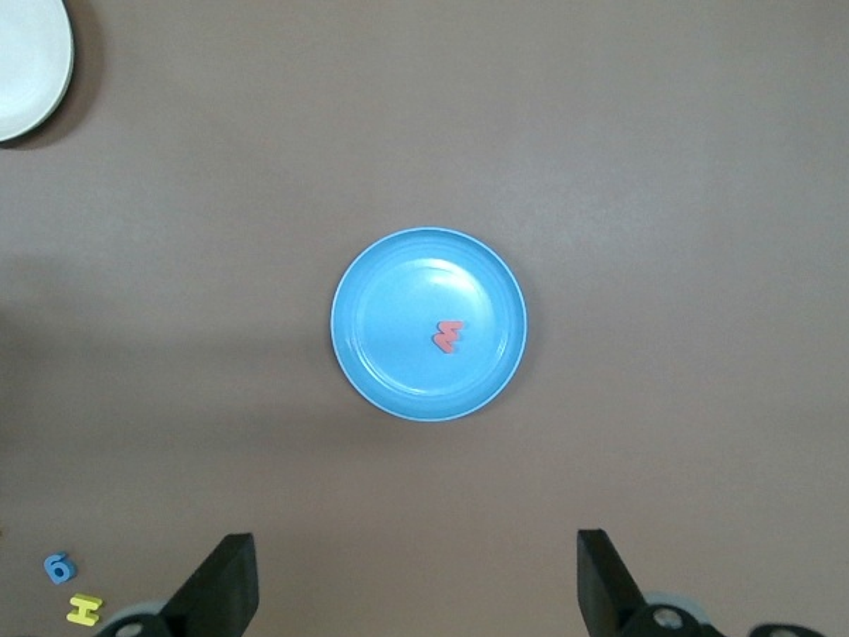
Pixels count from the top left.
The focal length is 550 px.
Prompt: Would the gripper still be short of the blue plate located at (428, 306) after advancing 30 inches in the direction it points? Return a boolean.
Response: false

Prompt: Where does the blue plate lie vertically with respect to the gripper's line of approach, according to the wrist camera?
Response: Target offset 1.9 inches up.

